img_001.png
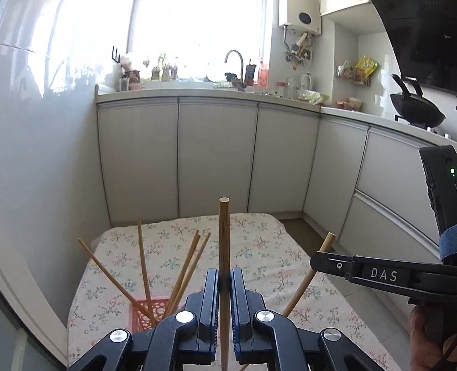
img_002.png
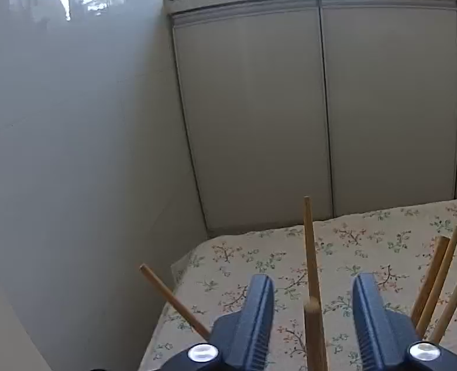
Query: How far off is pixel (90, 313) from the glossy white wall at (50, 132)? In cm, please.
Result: 25.9 centimeters
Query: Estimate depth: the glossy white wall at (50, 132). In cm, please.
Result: 44.5 centimeters
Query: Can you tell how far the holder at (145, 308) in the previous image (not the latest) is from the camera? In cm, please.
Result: 28.5 centimeters
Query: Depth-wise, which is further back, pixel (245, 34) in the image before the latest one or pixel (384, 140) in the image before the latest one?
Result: pixel (245, 34) in the image before the latest one
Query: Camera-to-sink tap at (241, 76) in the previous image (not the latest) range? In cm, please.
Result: 139.1 centimeters
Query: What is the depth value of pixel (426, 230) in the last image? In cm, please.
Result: 50.2 centimeters
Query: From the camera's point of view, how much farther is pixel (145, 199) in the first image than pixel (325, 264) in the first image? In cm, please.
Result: 92.5 centimeters
